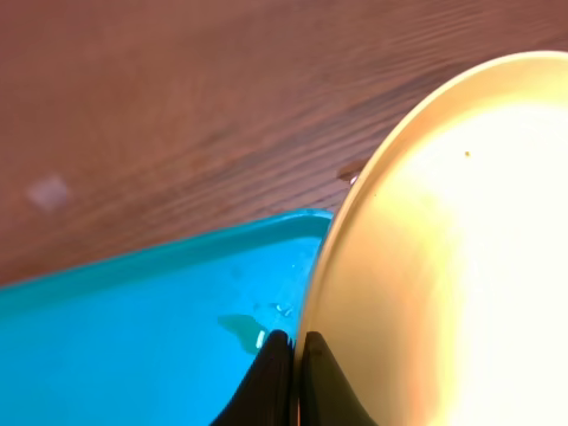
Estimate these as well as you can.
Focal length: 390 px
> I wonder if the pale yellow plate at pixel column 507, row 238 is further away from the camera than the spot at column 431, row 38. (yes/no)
No.
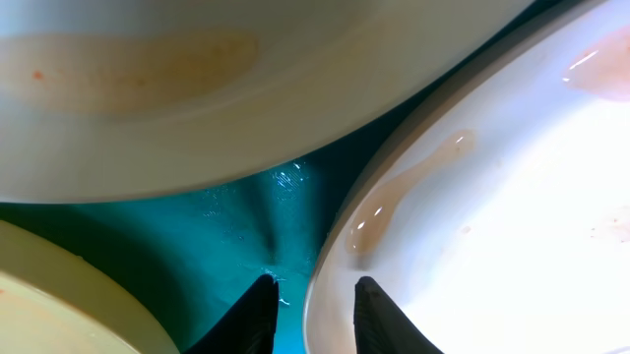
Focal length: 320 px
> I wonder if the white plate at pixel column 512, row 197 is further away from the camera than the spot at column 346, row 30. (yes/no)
Yes.
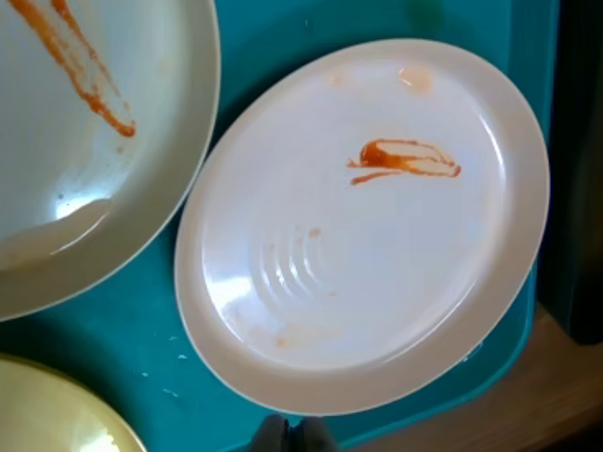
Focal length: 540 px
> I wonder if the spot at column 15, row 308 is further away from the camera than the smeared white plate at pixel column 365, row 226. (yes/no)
No.
